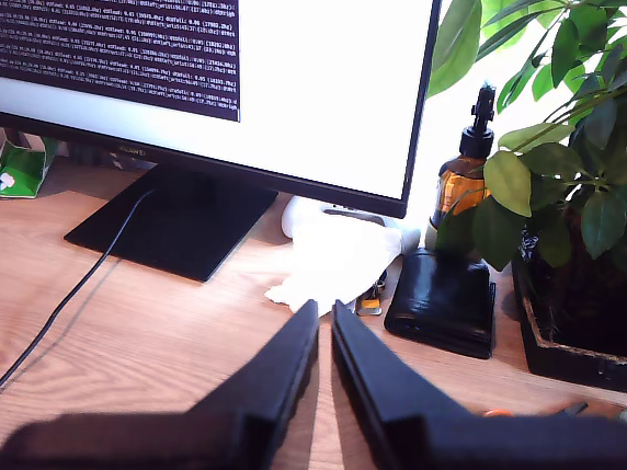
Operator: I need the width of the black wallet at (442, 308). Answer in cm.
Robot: 8.9 centimeters
